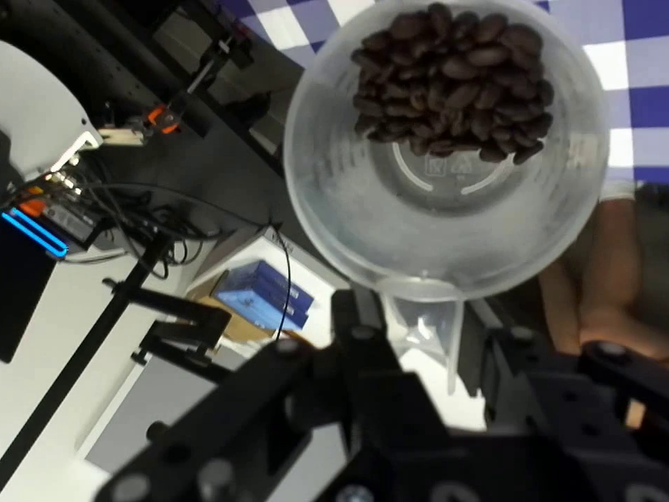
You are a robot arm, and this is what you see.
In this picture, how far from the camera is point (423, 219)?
approximately 20.1 cm
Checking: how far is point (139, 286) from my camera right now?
approximately 76.0 cm
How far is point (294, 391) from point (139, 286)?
approximately 71.0 cm
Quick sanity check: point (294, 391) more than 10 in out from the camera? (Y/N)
N
